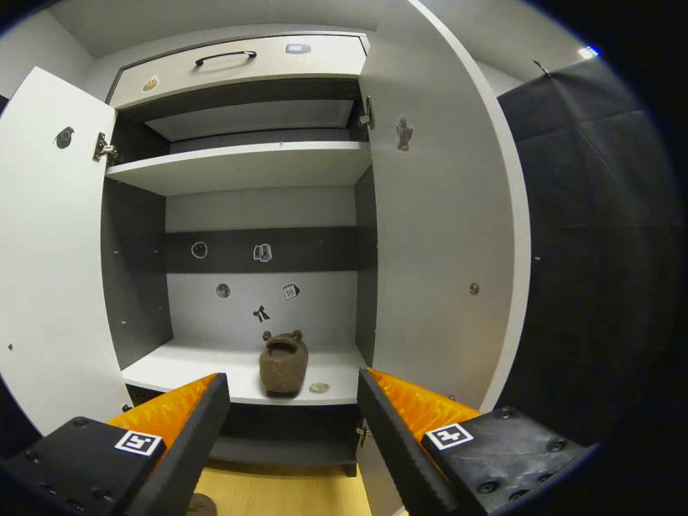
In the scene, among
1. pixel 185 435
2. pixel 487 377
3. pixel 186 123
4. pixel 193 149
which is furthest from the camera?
pixel 193 149

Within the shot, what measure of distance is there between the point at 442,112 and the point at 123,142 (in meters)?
0.550

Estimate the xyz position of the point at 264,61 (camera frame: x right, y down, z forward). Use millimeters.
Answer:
(-113, -392, 336)

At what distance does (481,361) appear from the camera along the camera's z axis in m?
0.153

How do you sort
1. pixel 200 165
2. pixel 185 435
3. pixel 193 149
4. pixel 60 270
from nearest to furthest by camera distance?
pixel 185 435 < pixel 60 270 < pixel 200 165 < pixel 193 149

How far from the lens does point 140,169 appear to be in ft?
1.142

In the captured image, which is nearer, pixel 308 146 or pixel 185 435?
pixel 185 435

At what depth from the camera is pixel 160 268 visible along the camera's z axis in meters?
0.573

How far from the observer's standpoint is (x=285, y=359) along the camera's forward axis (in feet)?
1.324

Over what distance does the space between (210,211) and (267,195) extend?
0.524 feet

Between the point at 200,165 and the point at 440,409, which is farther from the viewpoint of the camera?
the point at 200,165

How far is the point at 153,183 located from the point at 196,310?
393mm

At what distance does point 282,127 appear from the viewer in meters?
0.601

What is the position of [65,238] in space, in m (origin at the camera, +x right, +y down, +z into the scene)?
(-0.392, -0.032, 0.226)

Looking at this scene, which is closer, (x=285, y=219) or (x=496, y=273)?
(x=496, y=273)

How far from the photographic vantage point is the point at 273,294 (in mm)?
660

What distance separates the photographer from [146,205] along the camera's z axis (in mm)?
490

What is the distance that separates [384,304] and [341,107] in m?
0.470

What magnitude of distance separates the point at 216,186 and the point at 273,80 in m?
0.323

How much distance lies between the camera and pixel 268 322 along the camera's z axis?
65.8cm

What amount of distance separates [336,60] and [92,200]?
50.9cm

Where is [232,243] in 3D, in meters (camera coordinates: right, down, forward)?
(-0.281, -0.042, 0.641)

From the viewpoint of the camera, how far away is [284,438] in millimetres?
463
